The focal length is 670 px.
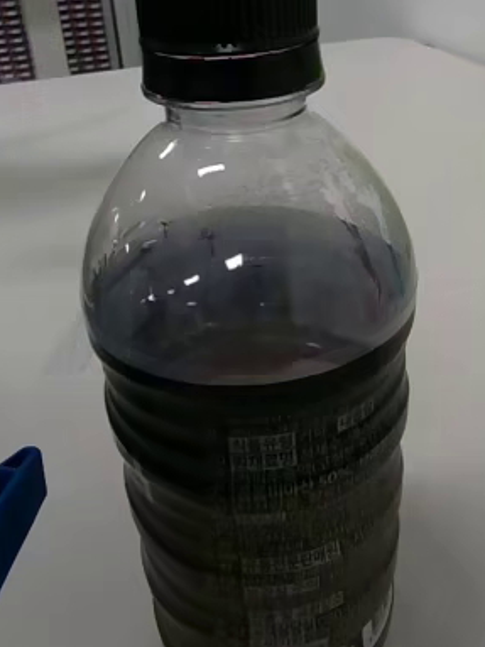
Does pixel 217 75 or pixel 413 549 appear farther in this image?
pixel 413 549

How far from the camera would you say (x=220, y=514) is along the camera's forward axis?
134mm

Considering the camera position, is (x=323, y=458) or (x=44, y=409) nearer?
(x=323, y=458)

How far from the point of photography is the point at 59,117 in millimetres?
636

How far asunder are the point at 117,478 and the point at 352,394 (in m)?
0.156

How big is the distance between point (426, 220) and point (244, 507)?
32.6 centimetres

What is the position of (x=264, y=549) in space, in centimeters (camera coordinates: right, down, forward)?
(0.5, 4.6, 14.0)

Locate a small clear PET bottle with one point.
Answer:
(250,370)

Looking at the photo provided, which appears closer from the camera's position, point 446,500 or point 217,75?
point 217,75

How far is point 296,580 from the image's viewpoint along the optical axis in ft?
0.476

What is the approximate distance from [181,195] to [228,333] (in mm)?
25

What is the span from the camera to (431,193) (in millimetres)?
450

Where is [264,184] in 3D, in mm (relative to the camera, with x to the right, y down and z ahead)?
(4, -23, 111)

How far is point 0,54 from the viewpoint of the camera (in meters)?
2.999

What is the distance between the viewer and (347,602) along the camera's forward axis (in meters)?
0.158

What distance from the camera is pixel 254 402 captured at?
4.61 inches

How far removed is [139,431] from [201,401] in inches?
0.80

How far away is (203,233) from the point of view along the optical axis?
0.110m
